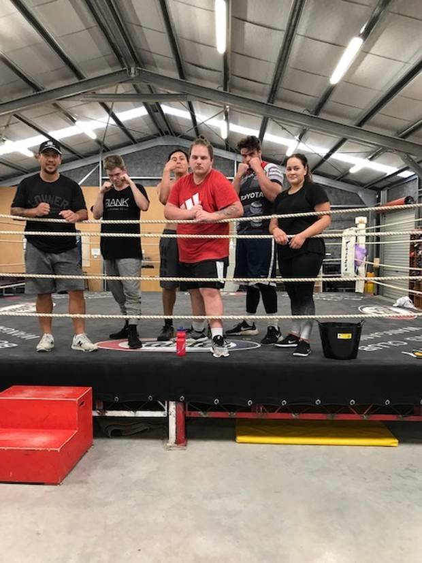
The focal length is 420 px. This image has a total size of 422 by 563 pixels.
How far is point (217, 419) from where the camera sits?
108 inches

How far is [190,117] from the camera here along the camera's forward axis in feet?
34.5

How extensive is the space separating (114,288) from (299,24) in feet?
14.4

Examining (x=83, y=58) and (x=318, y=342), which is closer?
(x=318, y=342)

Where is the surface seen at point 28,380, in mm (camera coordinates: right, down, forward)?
(-1017, 555, 2369)

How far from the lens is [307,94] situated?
7.24 m

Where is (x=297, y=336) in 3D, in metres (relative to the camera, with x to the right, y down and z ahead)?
(0.54, 0.35, 2.65)

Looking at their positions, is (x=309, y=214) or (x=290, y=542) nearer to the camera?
(x=290, y=542)

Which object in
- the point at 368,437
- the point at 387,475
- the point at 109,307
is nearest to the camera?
the point at 387,475

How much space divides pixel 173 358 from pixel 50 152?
141 cm

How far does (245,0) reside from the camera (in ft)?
16.9

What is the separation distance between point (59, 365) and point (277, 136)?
8.75 metres

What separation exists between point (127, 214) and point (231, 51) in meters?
4.90

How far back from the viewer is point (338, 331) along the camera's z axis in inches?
90.9

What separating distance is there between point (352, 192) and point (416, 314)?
35.3ft

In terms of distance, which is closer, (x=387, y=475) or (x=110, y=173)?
(x=387, y=475)

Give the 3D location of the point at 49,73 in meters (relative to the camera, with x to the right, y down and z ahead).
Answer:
(-2.89, -3.72, 7.59)

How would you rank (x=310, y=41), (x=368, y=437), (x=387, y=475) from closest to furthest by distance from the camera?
1. (x=387, y=475)
2. (x=368, y=437)
3. (x=310, y=41)

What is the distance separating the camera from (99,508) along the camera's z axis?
5.65ft

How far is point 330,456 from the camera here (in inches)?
87.1

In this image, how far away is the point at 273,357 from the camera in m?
2.37

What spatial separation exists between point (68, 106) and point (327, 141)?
5.63 metres

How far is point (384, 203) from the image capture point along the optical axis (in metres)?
11.5
